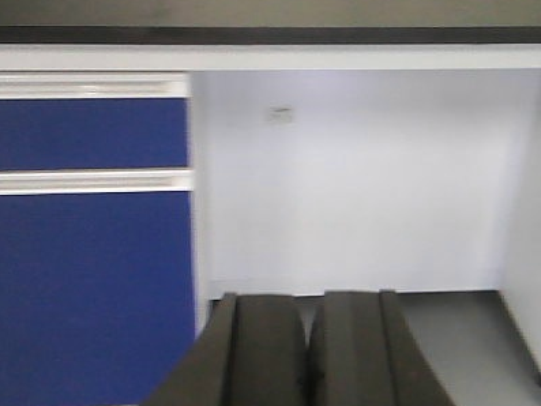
Query: Farther one, the spot at pixel (274, 388) or the spot at pixel (157, 284)?
Result: spot at pixel (157, 284)
Query: How far from the camera would you say the spot at pixel (266, 311) is? [millimeters] Just the number.
Result: 112
Query: Which is further into the scene, the spot at pixel (484, 12) or the spot at pixel (477, 192)?
Result: spot at pixel (477, 192)
Query: please estimate depth for the spot at pixel (499, 285)
[millimeters] Just the number.
Result: 1547
Query: What distance is the spot at pixel (339, 158) from the camera at? [millimeters] Just the number.
Result: 1363
Query: I'm wondering how far the spot at pixel (477, 192) is from the spot at pixel (157, 284). [millimeters] Just the number.
Result: 725
Query: Q: distance between the spot at pixel (499, 285) and the spot at pixel (266, 311)? [millimeters] Just the number.
Result: 1539
Query: How long would a straight line from the spot at pixel (339, 158) to the spot at pixel (274, 388) be? [millimeters] Just the number.
Result: 1282
